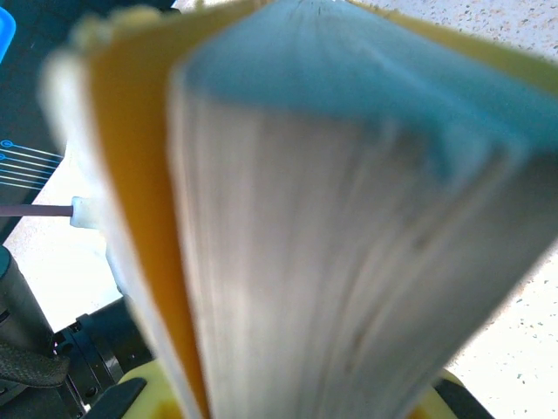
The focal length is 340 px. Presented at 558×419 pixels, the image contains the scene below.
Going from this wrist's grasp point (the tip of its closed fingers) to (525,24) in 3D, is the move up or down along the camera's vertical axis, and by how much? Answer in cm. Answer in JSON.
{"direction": "up", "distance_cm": 17.6}

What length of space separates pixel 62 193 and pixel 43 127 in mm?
124

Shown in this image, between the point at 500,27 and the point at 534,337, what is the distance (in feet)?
0.757

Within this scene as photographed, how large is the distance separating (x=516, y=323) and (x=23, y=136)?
0.765 meters

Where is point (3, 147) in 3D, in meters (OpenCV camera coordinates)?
(-0.503, -0.119, 0.612)

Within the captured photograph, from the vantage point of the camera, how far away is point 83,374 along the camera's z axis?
0.203 meters

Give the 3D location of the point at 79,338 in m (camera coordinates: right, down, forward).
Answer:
(-0.124, 0.077, 0.209)

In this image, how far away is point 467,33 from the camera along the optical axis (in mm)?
273

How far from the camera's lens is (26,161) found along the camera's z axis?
0.656 m

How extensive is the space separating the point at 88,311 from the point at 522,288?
0.592 m

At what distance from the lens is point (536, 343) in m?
0.230

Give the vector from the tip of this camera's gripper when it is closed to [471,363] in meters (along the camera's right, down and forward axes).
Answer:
(0.140, 0.077, 0.157)

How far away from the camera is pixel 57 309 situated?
0.621 metres

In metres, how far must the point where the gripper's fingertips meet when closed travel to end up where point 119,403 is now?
0.047

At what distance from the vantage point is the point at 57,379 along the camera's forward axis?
191 mm

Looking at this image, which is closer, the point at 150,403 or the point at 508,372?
the point at 150,403

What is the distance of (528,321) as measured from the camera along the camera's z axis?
0.766 feet

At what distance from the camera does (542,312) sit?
0.754 ft

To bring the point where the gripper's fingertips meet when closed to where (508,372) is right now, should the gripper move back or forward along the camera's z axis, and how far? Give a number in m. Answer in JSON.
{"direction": "forward", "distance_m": 0.144}

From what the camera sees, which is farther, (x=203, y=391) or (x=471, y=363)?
(x=471, y=363)

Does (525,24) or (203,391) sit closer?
(203,391)

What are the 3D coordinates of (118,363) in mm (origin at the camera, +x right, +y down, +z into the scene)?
(-102, 95, 213)

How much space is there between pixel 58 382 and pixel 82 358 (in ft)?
0.055

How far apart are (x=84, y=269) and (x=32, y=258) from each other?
0.219 m

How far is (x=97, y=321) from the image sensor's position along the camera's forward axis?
21.8 centimetres
